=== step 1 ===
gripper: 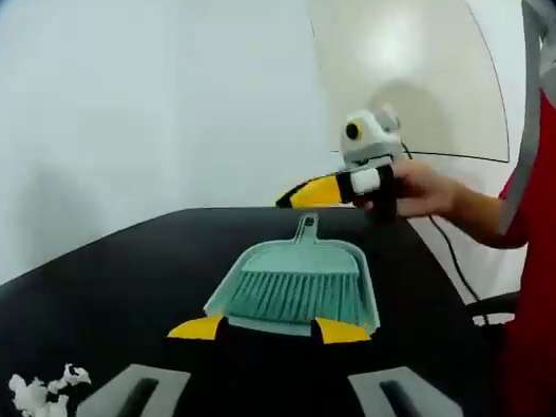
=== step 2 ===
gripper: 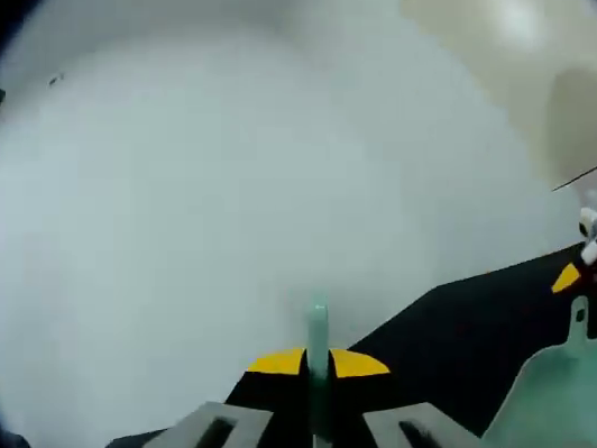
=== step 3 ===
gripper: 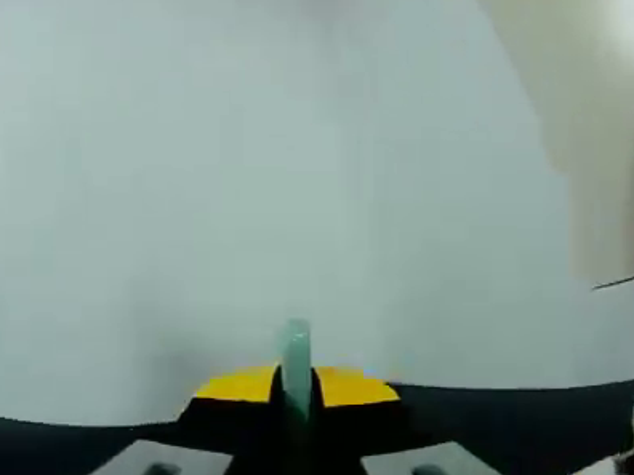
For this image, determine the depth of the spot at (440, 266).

644 millimetres

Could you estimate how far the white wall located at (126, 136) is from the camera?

610 millimetres

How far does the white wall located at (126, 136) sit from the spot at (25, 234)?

300 millimetres

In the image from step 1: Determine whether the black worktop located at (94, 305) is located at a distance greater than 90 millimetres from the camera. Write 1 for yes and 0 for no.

1

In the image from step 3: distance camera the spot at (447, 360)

614 millimetres

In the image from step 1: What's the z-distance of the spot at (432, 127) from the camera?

470 millimetres

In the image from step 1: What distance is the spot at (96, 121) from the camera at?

420 millimetres

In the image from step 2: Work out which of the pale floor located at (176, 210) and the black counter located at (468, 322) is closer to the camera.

the black counter

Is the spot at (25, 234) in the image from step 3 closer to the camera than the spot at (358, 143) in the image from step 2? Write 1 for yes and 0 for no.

1

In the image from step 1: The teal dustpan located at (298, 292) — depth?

196 millimetres

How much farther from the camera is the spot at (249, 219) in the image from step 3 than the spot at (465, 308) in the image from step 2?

293 millimetres

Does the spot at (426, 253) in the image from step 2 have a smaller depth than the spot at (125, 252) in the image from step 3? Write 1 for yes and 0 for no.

0

